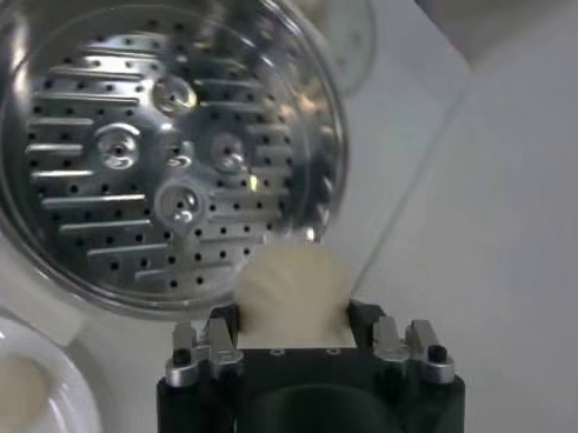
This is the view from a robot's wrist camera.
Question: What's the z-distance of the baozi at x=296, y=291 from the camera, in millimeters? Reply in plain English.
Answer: Along the camera's viewing axis, the baozi at x=296, y=291 is 224 mm out.

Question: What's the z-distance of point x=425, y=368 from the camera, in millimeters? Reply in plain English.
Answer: Along the camera's viewing axis, point x=425, y=368 is 150 mm out.

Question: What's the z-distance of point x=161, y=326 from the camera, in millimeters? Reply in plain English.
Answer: Along the camera's viewing axis, point x=161, y=326 is 476 mm out.

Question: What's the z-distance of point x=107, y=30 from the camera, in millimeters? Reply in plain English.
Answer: Along the camera's viewing axis, point x=107, y=30 is 369 mm out.

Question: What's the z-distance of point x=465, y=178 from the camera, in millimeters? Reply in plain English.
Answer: Along the camera's viewing axis, point x=465, y=178 is 612 mm out.

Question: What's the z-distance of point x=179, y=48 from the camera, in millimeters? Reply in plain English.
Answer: Along the camera's viewing axis, point x=179, y=48 is 401 mm out.

